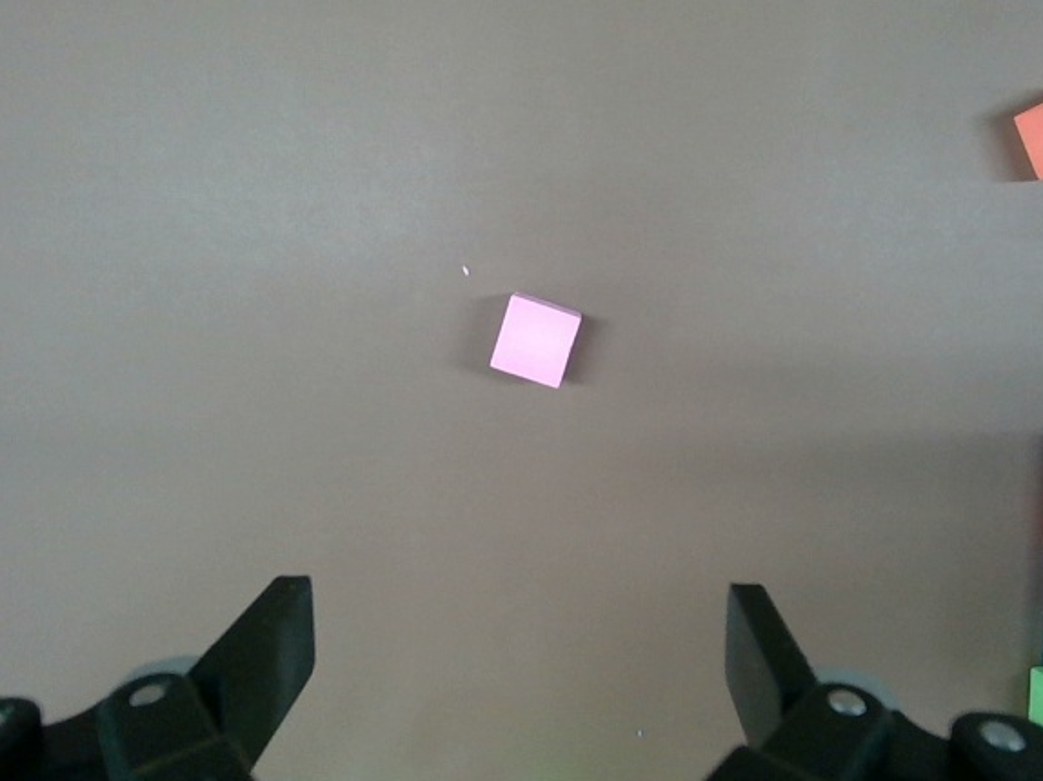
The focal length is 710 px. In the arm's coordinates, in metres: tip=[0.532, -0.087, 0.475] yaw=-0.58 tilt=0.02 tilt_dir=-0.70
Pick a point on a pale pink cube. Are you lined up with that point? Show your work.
Pale pink cube: pixel (536, 335)
Going straight down, the gripper lands at: (544, 382)
Gap right in the image ≈ -0.006 m
Gap up in the image ≈ 0.039 m
Image right, in the arm's axes = (cos(yaw), sin(yaw)) = (cos(-0.58), sin(-0.58)) = (0.836, -0.548)
Image up, in the arm's axes = (-sin(yaw), cos(yaw)) = (0.548, 0.836)
Move = gap right × image right + gap up × image up = -0.006 × (0.836, -0.548) + 0.039 × (0.548, 0.836) = (0.016, 0.036) m
Goal = tip + move = (0.532, -0.087) + (0.016, 0.036) = (0.548, -0.051) m
Distance to move = √(0.016² + 0.036²) = 0.039 m
Lined up (within 0.02 m)? 0.039 ≥ 0.02, so no
